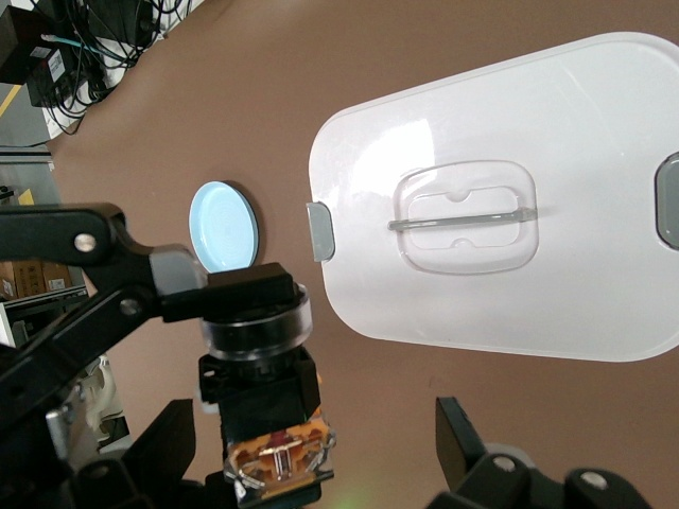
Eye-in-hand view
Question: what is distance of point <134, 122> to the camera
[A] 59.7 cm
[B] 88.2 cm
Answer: [B]

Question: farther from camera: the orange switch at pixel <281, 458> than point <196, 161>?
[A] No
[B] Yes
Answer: [A]

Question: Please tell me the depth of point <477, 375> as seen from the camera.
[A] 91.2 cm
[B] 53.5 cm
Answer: [B]

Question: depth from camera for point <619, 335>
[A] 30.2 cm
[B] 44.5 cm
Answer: [A]

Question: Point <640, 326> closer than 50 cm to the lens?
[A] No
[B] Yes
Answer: [B]

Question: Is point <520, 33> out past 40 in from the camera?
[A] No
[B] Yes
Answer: [A]

